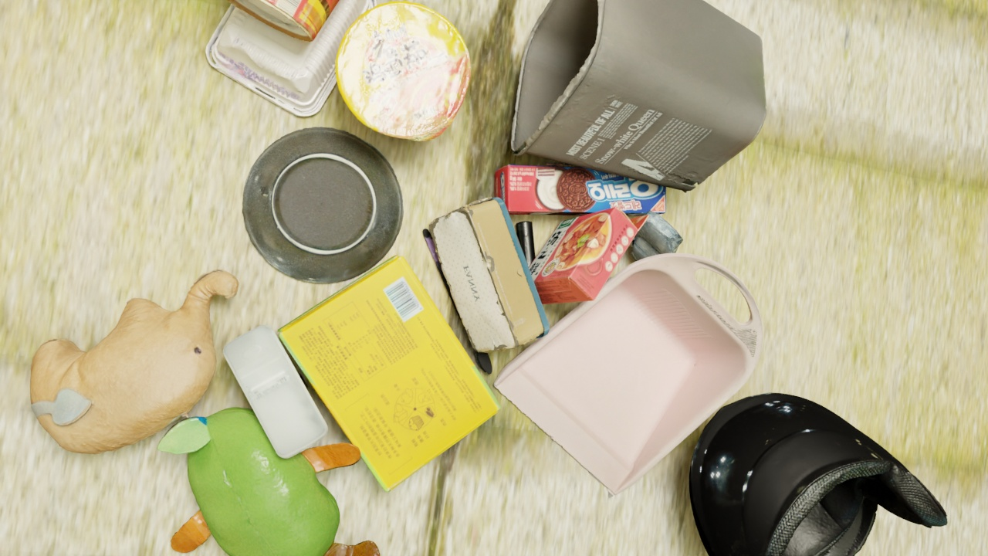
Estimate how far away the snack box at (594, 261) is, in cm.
81.4
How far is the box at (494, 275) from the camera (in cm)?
80.4
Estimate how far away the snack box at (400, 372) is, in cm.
78.6
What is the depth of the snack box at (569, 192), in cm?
86.0
